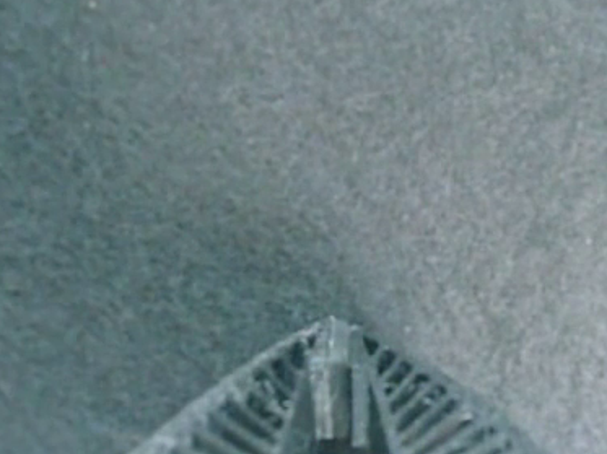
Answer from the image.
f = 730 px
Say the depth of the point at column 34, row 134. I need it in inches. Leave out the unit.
5.6
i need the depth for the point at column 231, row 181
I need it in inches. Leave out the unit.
5.5
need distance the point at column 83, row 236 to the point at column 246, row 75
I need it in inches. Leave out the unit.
1.6
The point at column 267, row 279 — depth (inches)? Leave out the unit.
5.5
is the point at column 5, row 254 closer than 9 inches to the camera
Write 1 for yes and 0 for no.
1
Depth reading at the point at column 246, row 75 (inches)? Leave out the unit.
5.6
